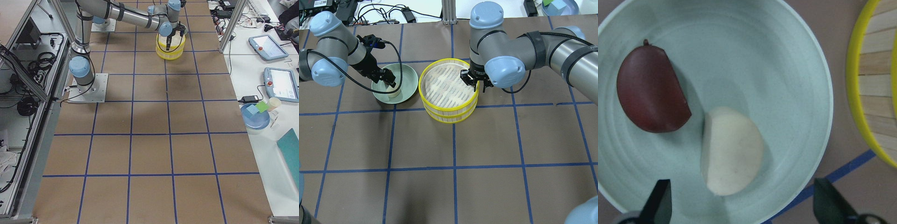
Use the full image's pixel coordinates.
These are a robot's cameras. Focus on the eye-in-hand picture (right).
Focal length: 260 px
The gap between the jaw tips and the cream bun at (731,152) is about 3cm.
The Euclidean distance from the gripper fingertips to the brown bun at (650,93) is 8cm.
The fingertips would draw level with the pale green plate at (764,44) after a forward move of 7cm.
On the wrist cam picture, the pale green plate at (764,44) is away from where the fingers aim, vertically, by 9cm up.
